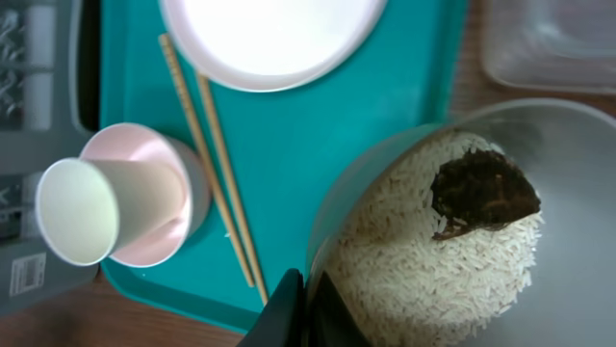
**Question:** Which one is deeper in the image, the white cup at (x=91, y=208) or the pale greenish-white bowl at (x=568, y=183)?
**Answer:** Probably the white cup.

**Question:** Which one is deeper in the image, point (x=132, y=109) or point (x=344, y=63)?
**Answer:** Probably point (x=132, y=109).

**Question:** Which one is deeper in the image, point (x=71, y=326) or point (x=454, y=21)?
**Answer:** Probably point (x=71, y=326).

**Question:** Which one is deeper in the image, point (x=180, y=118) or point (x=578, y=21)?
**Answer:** Probably point (x=180, y=118).

